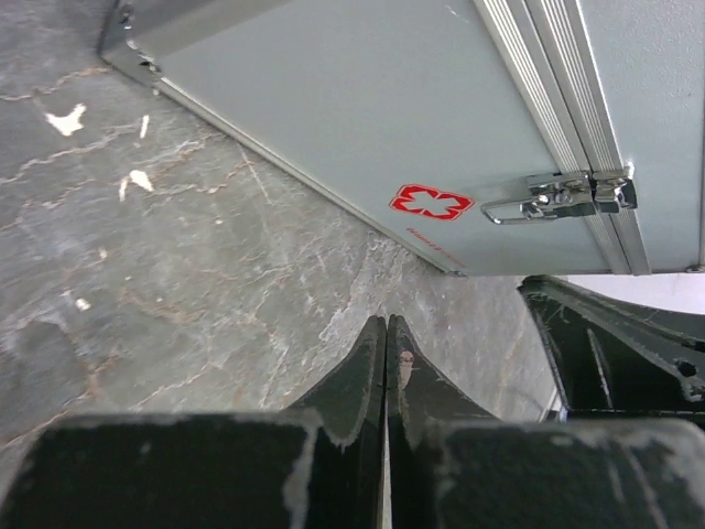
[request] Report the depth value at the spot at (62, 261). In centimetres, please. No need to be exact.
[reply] 14 centimetres
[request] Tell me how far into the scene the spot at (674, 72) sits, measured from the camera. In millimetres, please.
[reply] 116 millimetres
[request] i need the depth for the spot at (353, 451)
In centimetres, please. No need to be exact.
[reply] 4 centimetres
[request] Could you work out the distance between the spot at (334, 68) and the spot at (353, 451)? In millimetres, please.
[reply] 123 millimetres
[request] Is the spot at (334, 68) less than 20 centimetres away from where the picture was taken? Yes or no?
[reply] yes
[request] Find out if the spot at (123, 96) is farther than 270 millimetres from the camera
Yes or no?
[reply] no
